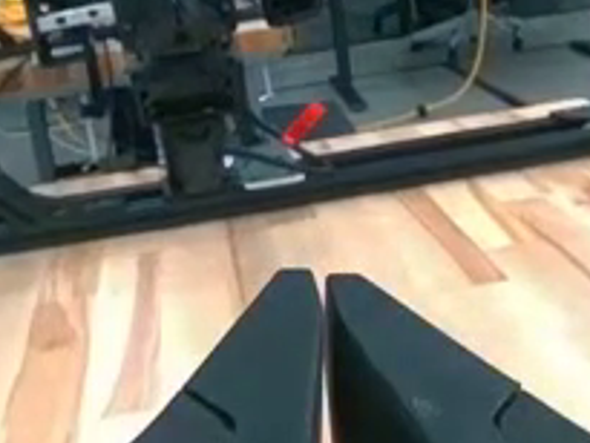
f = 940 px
Question: Give the depth of the spot at pixel column 398, row 176 relative to the camera.
[A] 79.5 cm [B] 39.6 cm
Answer: [A] 79.5 cm

Question: Taking depth into account, what's the distance between the spot at pixel column 220, row 18 and the spot at pixel column 378, row 407?
[A] 99.9 cm [B] 391.6 cm [C] 197.8 cm [D] 50.5 cm
Answer: [D] 50.5 cm

Question: the depth at the spot at pixel column 579, row 38?
[A] 685.9 cm [B] 291.8 cm [C] 1051.6 cm [D] 447.3 cm
Answer: [D] 447.3 cm

